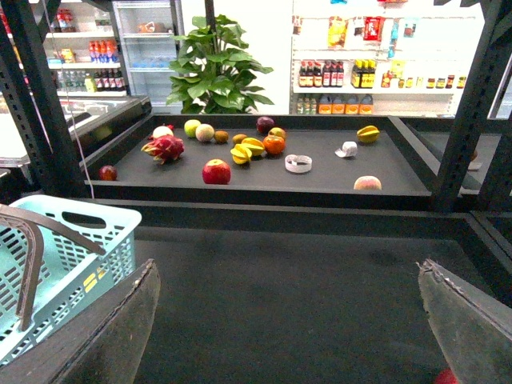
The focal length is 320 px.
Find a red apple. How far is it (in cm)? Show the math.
Pixel: (216, 170)
Opposite edges: (202, 172), (230, 172)
Size in the image = 230 - 202 = 28 px
Physical size ≈ 9.1 cm
Depth = focal length * physical size / size in the image = 320 * 9.1 / 28 = 104.0 cm
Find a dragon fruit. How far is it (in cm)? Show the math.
Pixel: (164, 148)
Opposite edges: (149, 154), (182, 143)
Size in the image = sqrt((182 - 149)^2 + (154 - 143)^2) = 35 px
Physical size ≈ 13.4 cm
Depth = focal length * physical size / size in the image = 320 * 13.4 / 35 = 122.5 cm
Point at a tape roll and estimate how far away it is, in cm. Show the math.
Pixel: (296, 163)
Opposite edges: (285, 164), (311, 164)
Size in the image = 311 - 285 = 26 px
Physical size ≈ 9.5 cm
Depth = focal length * physical size / size in the image = 320 * 9.5 / 26 = 116.9 cm
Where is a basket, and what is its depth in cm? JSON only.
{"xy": [75, 274], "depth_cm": 45.9}
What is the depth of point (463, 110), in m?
0.686
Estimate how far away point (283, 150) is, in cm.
131.0
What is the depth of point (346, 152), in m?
1.223
